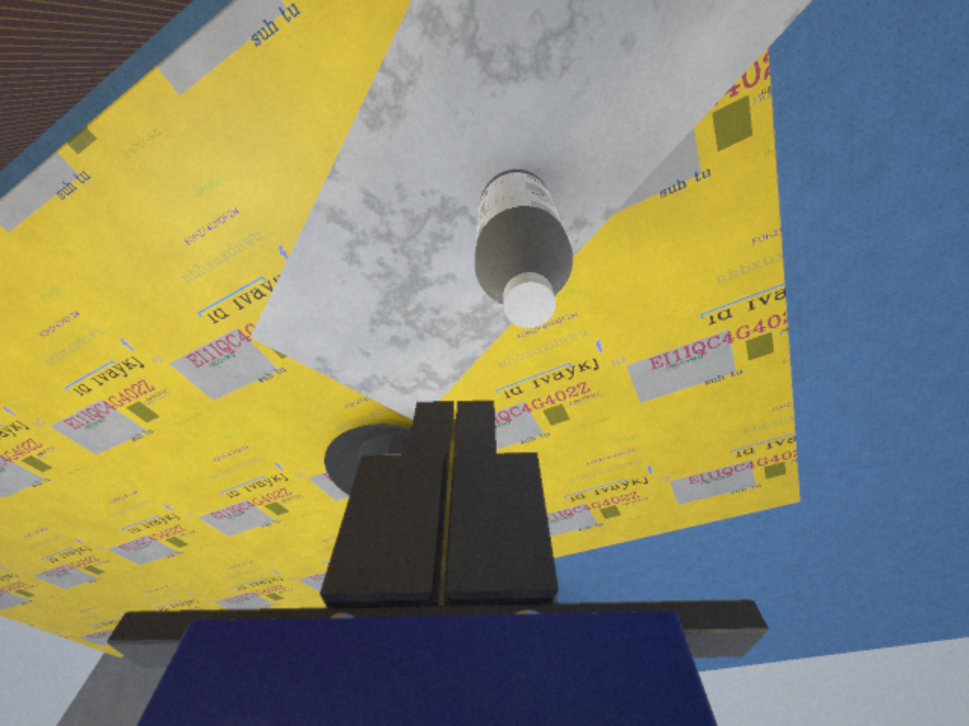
I need the distance from the fingertips to the bottle. I need it in mm. Return JSON. -> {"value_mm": 146}
Work out how far left or right the spot at pixel (560, 239) is from the claw. I need it in mm. Return JSON. Use signs: + is right. -> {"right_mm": 61}
Which one is the hand closer to, the spot at pixel (535, 336) or the spot at pixel (159, 159)? Return JSON. -> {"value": "spot at pixel (535, 336)"}
The spot at pixel (560, 239) — how far ahead of the fingertips along the approach axis, in mm? Return JSON. -> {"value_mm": 158}
